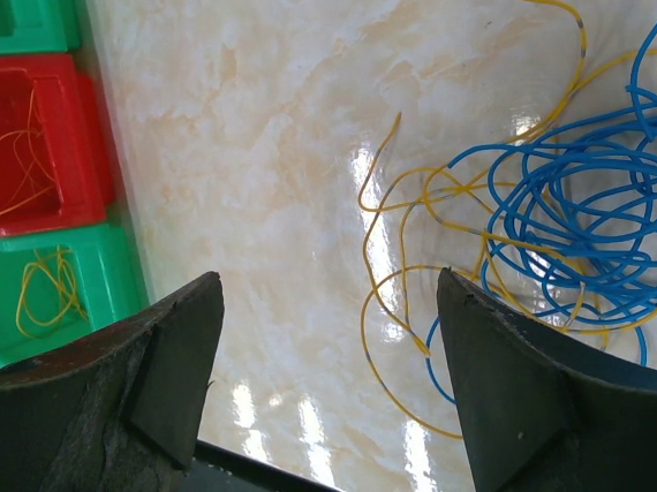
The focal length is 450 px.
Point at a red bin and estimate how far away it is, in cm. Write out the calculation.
Pixel: (48, 137)
Endpoints: (43, 55), (43, 231)
Apparent size = 231 - 55 = 176 px
Real size ≈ 12.1 cm
Distance from the camera = focal length * real size / apparent size = 450 * 12.1 / 176 = 30.9 cm
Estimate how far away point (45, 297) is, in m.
0.435
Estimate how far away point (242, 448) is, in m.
0.345
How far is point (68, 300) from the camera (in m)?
0.436
